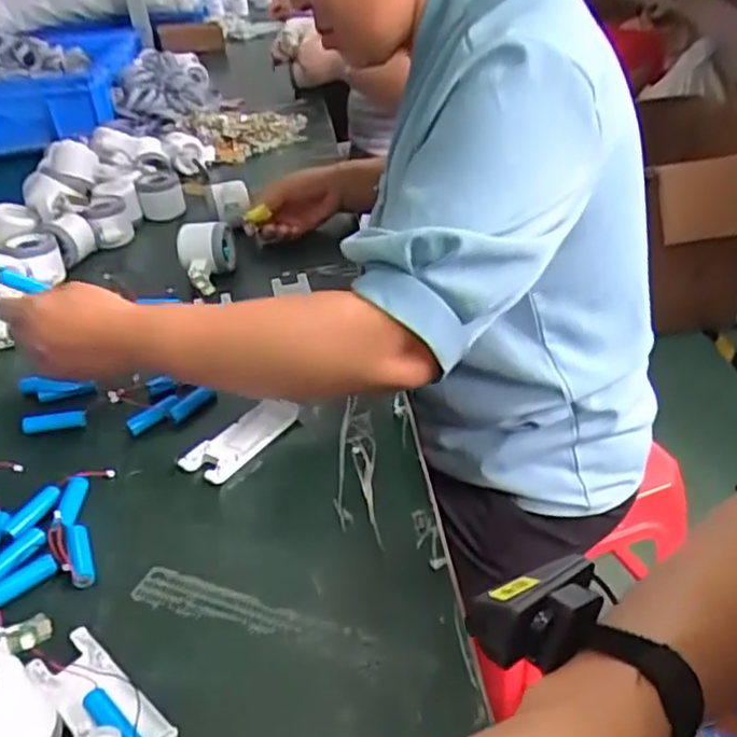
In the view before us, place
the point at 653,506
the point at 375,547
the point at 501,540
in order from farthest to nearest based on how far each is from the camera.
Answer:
the point at 653,506 → the point at 501,540 → the point at 375,547

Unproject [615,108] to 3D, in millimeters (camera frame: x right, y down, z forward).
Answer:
(199, -207, 591)

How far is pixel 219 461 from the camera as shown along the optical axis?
56.4 cm

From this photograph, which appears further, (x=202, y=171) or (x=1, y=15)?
(x=1, y=15)

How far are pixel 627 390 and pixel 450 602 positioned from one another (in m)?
0.361

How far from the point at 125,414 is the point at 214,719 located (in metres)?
0.305

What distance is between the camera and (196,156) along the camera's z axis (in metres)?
1.189

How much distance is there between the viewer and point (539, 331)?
26.11 inches

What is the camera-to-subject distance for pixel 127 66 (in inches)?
62.35

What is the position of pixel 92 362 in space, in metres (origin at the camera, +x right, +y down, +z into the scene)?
(-0.221, -0.004, 0.582)

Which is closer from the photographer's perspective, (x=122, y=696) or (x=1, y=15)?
(x=122, y=696)

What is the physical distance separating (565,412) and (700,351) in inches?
59.48

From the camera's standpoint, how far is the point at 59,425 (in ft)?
2.056

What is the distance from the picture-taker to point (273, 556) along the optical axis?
0.490 m

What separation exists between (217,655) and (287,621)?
46 mm

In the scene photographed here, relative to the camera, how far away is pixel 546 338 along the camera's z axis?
2.189 feet

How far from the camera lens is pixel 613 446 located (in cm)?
73.0

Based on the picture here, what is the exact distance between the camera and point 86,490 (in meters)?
0.556

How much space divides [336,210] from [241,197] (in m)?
0.129

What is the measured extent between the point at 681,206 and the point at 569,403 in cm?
126.1

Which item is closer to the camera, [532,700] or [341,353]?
[532,700]

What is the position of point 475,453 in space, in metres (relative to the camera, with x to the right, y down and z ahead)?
(0.112, 0.089, 0.738)

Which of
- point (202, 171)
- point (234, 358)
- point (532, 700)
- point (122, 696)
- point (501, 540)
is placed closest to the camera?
point (532, 700)
